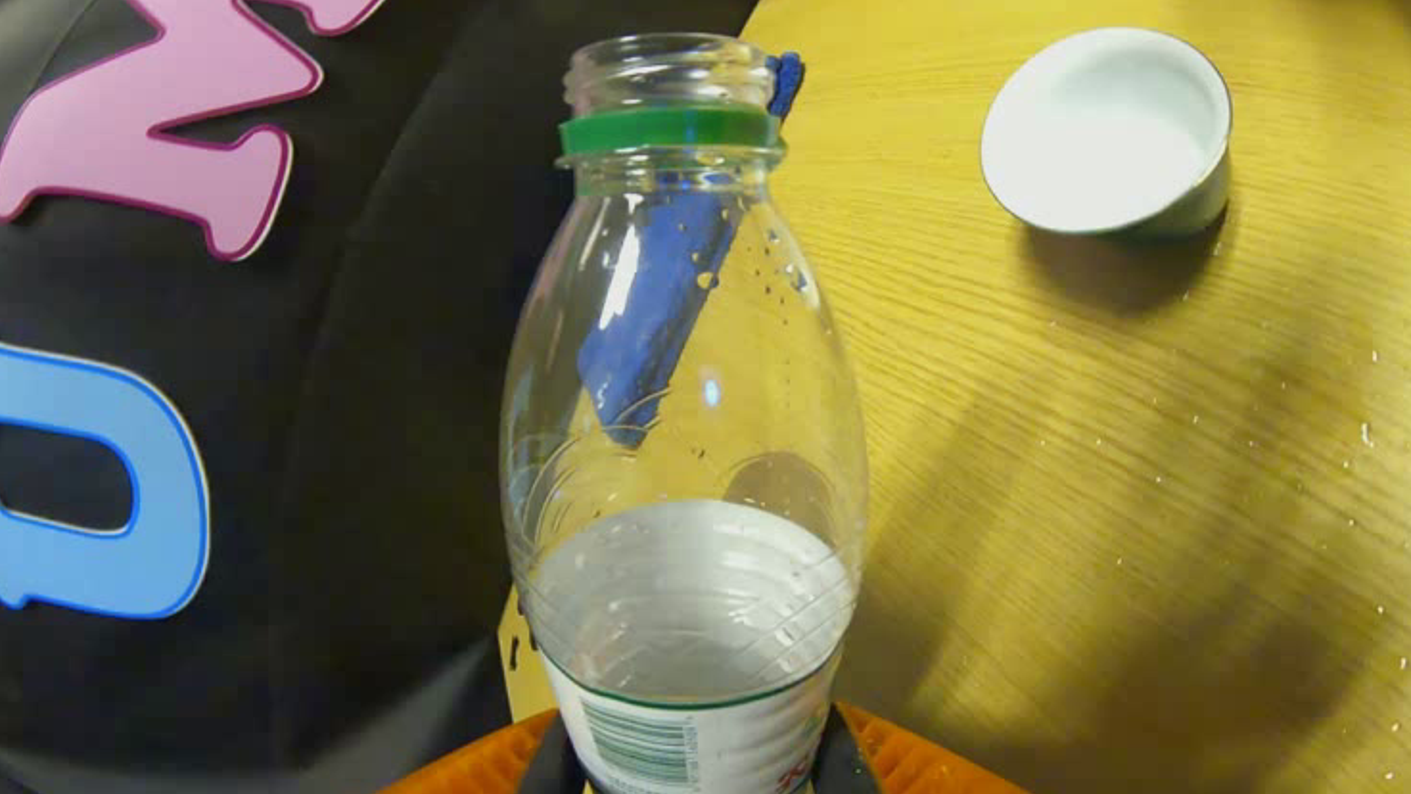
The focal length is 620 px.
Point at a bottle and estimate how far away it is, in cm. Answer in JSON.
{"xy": [685, 442], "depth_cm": 7.7}
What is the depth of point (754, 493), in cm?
7.9
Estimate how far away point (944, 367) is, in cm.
20.9
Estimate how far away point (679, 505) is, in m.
0.078
